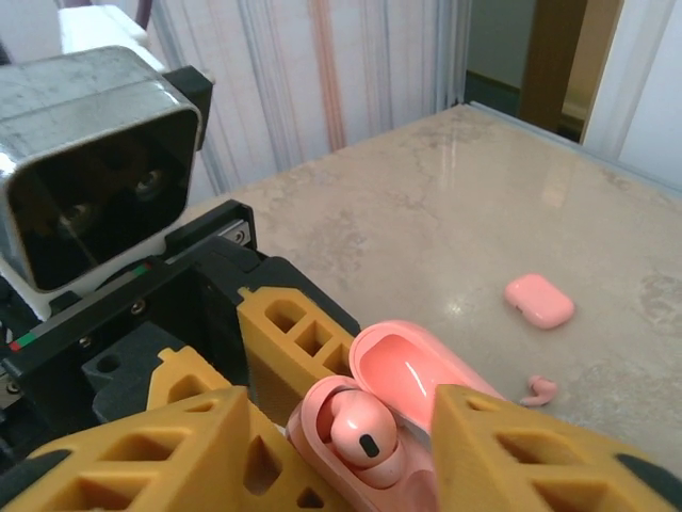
Up-down offset from the TCP line to the seated earbud near (362, 432), per the wrist camera?
0.005 m down
Measure the sideways offset of the seated earbud near (362, 432) from the jaws.
0.005 m to the right
The shut case near (540, 300) within 0.9 m of the fingers' ends?
Options: Yes | No
Yes
